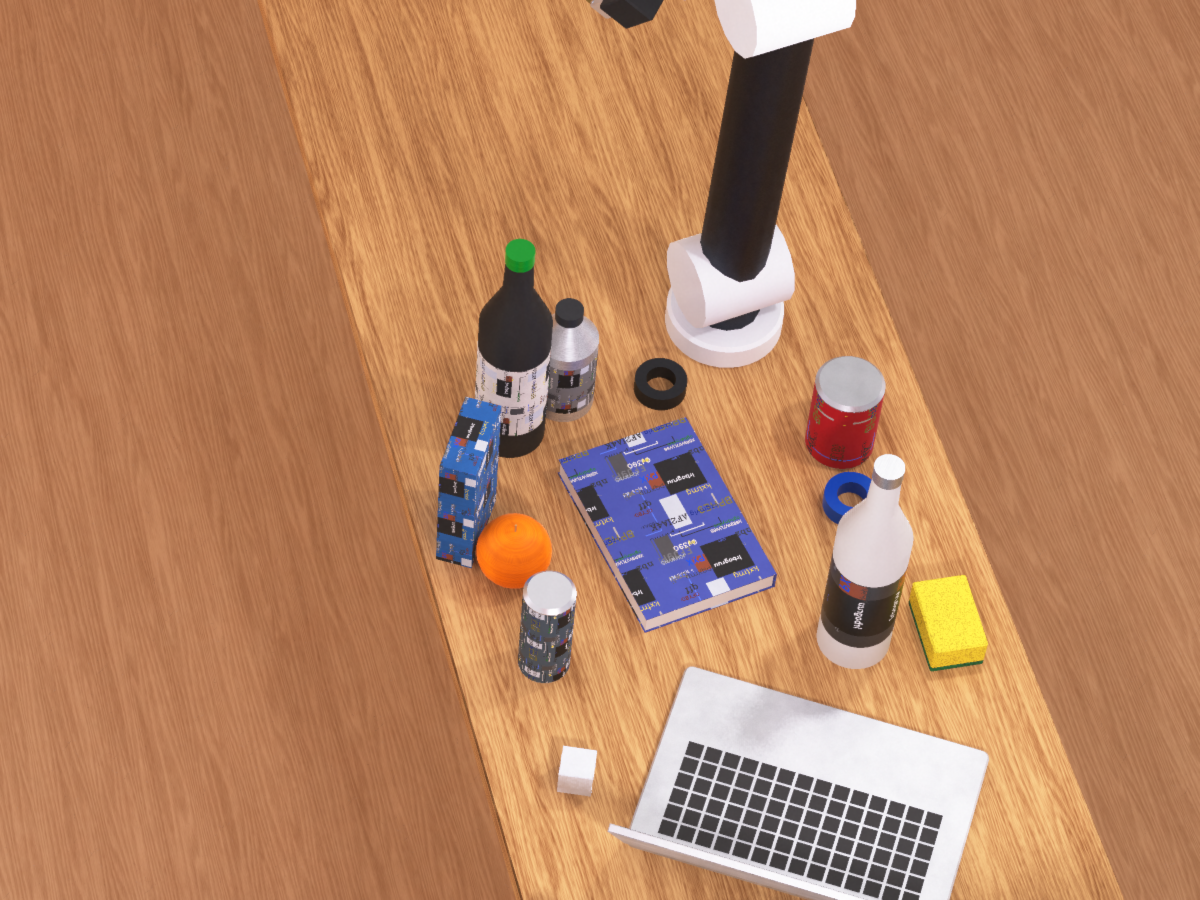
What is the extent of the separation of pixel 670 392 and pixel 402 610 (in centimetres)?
81.2

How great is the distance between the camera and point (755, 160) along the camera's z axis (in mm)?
3573

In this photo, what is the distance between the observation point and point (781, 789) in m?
3.51

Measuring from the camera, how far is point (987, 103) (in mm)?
5048

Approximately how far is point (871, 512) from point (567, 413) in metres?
0.46

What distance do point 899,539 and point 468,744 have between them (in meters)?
1.06

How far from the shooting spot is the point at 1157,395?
15.597 ft

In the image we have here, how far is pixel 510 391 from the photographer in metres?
3.65

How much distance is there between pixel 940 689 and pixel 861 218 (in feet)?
4.66

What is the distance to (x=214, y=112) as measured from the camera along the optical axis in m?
4.95

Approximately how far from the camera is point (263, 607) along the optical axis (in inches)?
175.96

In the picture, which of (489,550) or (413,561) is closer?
(489,550)

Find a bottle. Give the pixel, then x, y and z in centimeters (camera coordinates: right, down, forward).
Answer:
(516, 353), at (-8.5, -9.8, 359.8)

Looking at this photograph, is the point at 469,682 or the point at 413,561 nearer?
the point at 469,682

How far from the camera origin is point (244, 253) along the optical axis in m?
4.81

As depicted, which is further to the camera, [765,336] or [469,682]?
[765,336]

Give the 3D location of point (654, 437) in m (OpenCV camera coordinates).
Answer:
(0.058, -0.013, 3.741)

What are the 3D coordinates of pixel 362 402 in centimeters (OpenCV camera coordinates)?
(-31.4, -6.3, 466.9)
